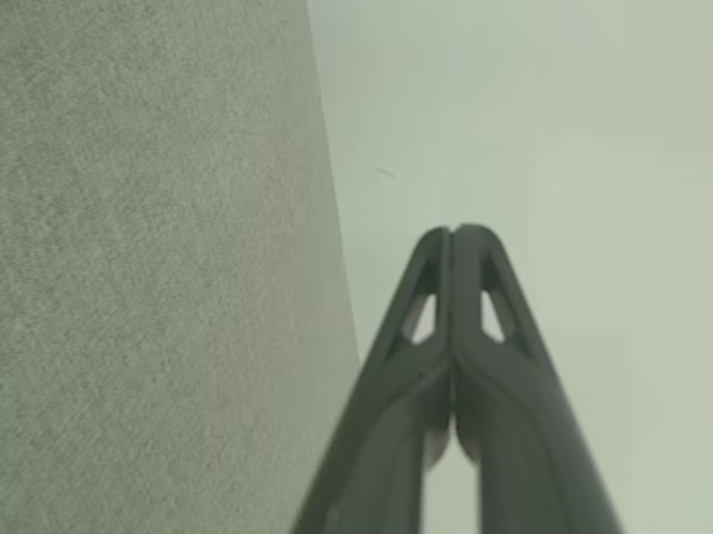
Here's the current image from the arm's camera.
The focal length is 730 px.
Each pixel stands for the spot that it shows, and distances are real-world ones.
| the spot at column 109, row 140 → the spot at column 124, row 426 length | 9 centimetres |
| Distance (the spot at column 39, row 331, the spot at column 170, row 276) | 6 centimetres |
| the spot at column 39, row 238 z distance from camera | 19 centimetres |
